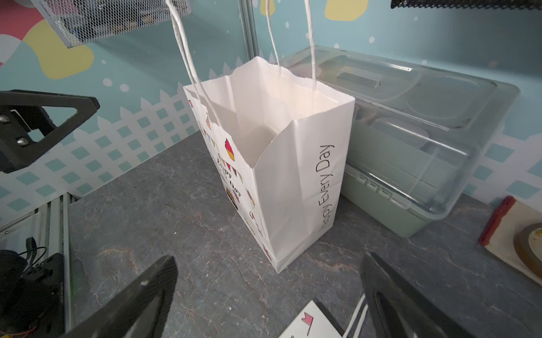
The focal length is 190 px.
What forward distance along the gripper's axis separates the fingertips from the bag seen at (275, 122)? In m, please. Digits only. -> 0.311
Is the pointing axis of your fingers within 0.039 metres of the bag seen at (275, 122)? (Y/N) -> Y
